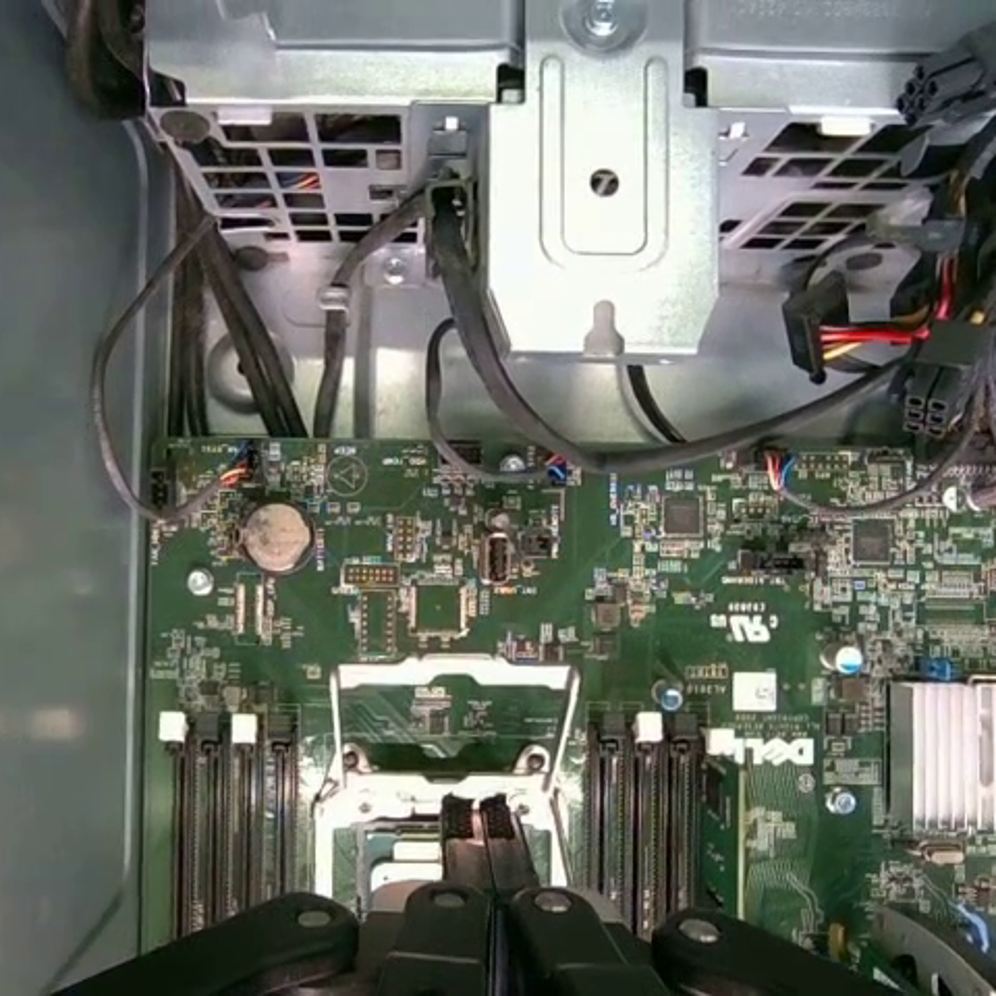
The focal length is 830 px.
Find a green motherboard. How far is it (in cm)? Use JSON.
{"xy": [679, 644], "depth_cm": 25.2}
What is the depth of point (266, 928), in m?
0.103
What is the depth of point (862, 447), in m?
0.254
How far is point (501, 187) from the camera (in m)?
0.173
